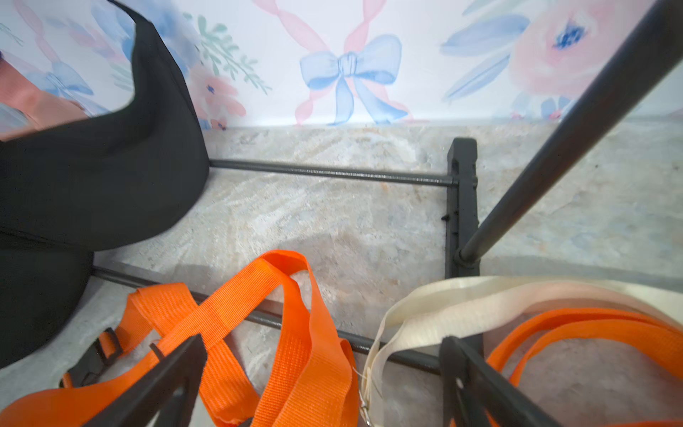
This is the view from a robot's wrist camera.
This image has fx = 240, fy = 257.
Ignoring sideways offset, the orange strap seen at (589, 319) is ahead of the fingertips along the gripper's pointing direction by 8 centimeters.
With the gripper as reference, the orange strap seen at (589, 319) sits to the right.
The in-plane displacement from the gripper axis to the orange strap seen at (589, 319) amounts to 22 centimeters right and 7 centimeters down.
